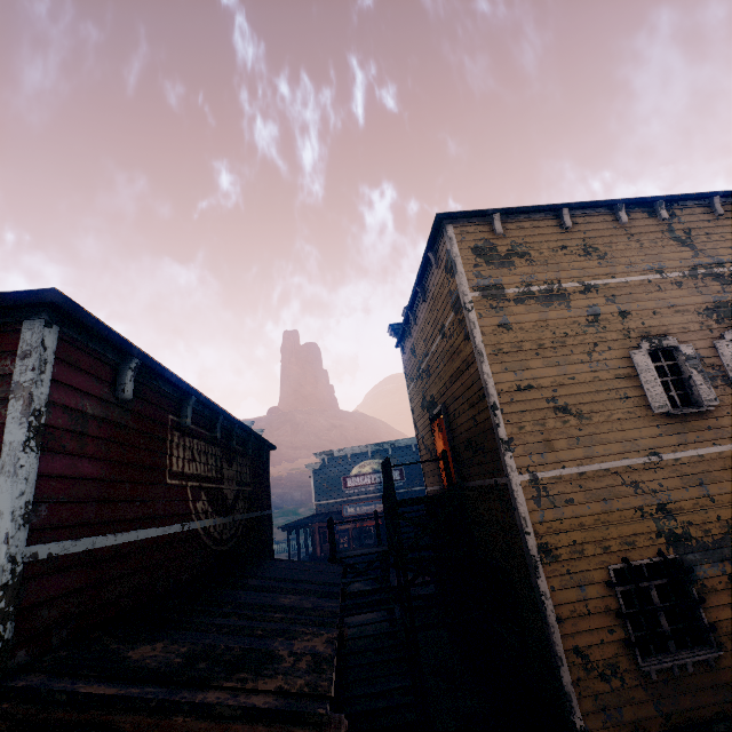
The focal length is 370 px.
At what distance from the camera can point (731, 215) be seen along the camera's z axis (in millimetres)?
9430

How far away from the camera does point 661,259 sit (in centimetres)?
885

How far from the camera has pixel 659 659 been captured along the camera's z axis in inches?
238

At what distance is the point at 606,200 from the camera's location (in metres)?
9.08

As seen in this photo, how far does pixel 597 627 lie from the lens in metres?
6.18

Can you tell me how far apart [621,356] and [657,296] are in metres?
1.94

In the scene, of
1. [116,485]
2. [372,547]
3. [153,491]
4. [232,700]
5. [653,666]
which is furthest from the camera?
[372,547]

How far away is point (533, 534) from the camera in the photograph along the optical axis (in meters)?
6.60

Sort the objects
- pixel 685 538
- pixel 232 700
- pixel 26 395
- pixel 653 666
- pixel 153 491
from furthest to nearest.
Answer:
pixel 685 538
pixel 653 666
pixel 153 491
pixel 26 395
pixel 232 700

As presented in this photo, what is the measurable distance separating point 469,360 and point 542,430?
82.9 inches

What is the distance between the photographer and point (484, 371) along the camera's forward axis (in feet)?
25.0

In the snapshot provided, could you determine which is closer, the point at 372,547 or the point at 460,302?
the point at 460,302

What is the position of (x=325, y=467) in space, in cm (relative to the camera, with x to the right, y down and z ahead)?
(-333, 831, 3005)

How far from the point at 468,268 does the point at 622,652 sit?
302 inches

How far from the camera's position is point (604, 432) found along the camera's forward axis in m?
7.33

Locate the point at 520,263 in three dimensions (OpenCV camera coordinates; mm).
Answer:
(3649, -2410, 8617)

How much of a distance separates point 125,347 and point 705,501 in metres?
10.0

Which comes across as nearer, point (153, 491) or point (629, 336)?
point (153, 491)

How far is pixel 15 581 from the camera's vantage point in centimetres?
274

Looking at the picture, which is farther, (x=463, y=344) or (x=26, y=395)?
(x=463, y=344)

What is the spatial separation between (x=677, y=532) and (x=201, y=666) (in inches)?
317

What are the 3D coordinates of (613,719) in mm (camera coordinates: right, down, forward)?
(3898, 5573, 5762)

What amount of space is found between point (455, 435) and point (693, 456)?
4.87 m
